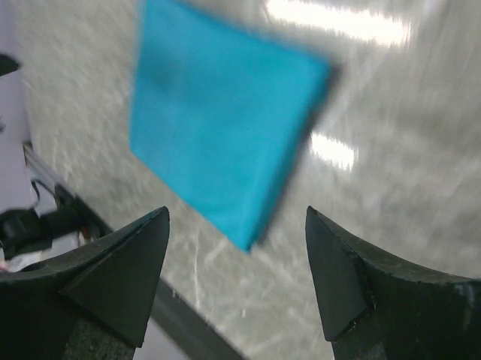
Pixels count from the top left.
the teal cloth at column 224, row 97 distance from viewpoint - 10.7 in
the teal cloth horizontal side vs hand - Left
